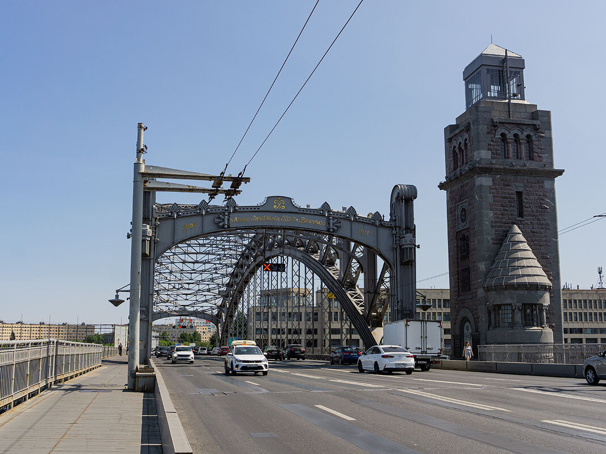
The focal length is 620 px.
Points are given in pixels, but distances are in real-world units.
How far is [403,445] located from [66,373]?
61.3 feet

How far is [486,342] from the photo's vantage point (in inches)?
1709

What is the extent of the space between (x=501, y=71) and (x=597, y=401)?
3923cm

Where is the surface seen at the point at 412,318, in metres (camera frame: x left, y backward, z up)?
(-7.17, -40.35, -6.01)

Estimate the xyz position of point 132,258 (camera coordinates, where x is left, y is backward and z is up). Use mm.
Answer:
(5945, -21409, -1089)

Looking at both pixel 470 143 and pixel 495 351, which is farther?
pixel 470 143

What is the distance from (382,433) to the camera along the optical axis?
10.7m

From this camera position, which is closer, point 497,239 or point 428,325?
point 428,325

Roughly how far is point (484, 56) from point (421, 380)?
3363 cm

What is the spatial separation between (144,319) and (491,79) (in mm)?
32479

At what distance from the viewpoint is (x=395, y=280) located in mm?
43463

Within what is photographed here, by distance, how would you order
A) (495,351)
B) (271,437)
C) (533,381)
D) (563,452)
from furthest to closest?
(495,351) > (533,381) > (271,437) > (563,452)

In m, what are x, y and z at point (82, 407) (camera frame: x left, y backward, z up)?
(5.34, -14.87, -4.37)

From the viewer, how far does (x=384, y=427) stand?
11450mm

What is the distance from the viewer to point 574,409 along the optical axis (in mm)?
13515

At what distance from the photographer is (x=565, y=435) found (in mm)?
10048

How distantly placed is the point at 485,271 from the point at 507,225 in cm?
400

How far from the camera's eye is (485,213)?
45804 millimetres

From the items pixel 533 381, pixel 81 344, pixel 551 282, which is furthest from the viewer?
pixel 551 282

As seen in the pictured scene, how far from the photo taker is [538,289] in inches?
1677

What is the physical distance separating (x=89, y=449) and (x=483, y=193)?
1595 inches

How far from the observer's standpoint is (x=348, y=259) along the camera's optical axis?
58.8 meters

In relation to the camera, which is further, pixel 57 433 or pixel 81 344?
pixel 81 344
